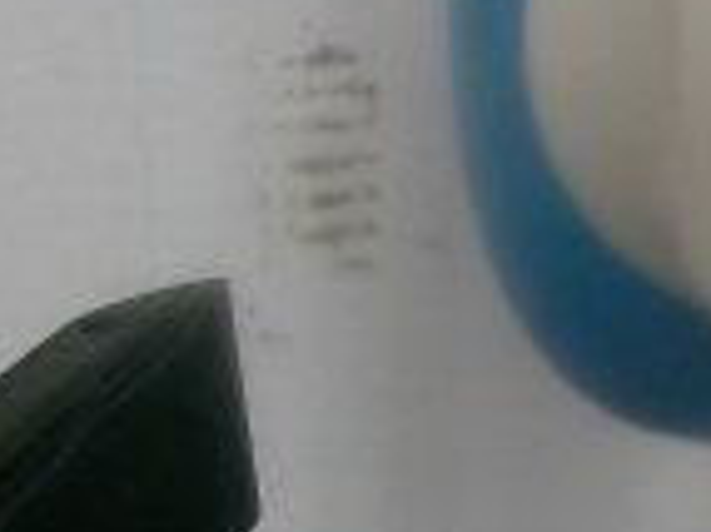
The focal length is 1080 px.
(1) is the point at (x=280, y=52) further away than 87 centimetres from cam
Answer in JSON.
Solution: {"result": false}
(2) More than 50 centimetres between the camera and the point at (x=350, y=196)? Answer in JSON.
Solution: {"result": false}
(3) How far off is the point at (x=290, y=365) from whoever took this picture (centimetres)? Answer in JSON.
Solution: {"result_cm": 36.6}
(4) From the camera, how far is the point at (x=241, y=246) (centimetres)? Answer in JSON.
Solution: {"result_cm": 36.8}
